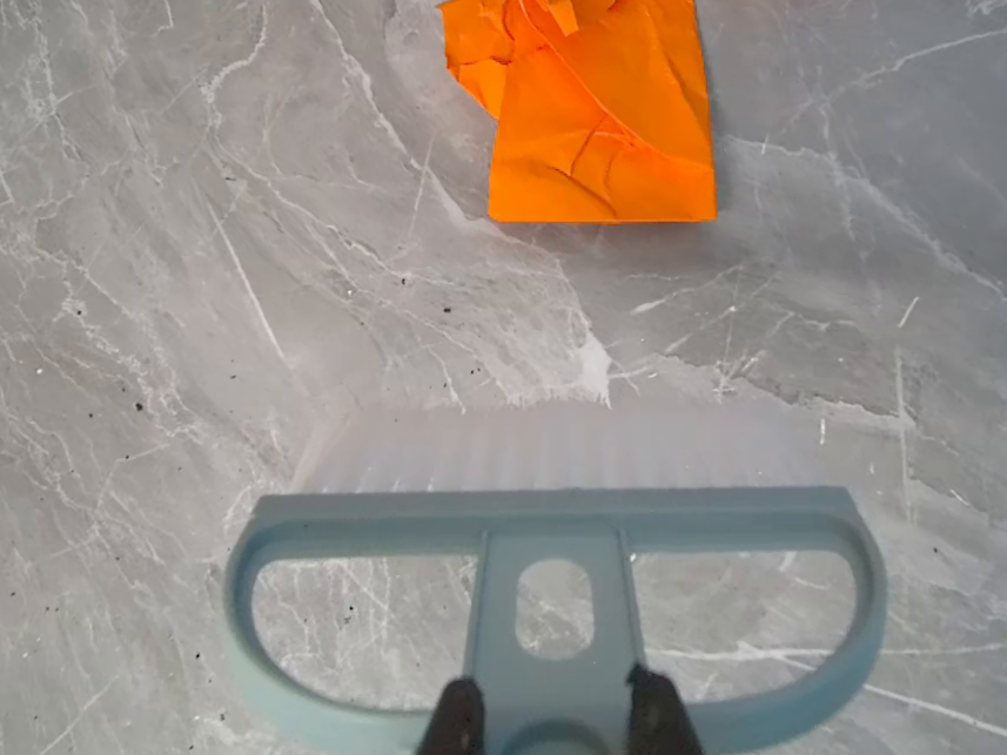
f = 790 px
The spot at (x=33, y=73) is 0.0 centimeters above the work surface.
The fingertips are 16.3 centimeters off the work surface.
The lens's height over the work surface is 26.7 centimeters.
